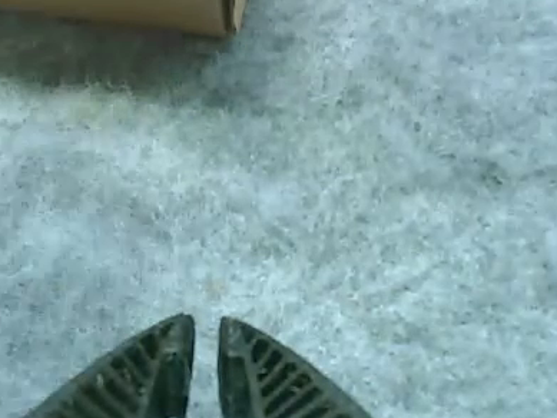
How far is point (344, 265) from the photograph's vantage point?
6.27 inches

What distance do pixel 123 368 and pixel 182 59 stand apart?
0.320 ft

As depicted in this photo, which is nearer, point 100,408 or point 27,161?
point 100,408

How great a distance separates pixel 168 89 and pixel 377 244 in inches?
2.75

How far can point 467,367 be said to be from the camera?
0.15m

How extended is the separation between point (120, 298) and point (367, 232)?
0.207 ft

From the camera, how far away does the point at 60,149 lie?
17.0 centimetres

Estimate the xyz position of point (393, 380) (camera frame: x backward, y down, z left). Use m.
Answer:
(-0.151, 0.040, -0.026)

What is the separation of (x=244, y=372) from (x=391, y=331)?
0.05m

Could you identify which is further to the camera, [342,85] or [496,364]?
[342,85]

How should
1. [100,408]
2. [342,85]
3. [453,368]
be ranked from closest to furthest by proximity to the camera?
[100,408]
[453,368]
[342,85]

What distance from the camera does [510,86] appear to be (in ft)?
0.57

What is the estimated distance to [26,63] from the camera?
17.8 cm

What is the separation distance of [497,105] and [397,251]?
49 mm

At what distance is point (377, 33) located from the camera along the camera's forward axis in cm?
18.0

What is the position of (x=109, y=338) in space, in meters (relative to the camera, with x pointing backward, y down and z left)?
(-0.154, 0.031, 0.041)

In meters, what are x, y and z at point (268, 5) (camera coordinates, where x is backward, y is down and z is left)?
(-0.184, -0.058, 0.003)

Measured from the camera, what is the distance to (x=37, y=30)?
7.14 inches

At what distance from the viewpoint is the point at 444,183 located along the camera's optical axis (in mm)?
166

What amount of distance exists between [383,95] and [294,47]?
0.03 meters

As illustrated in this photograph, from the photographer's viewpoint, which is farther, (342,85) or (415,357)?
(342,85)

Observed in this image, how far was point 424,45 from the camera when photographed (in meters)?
0.18

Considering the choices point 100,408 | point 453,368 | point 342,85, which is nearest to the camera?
point 100,408
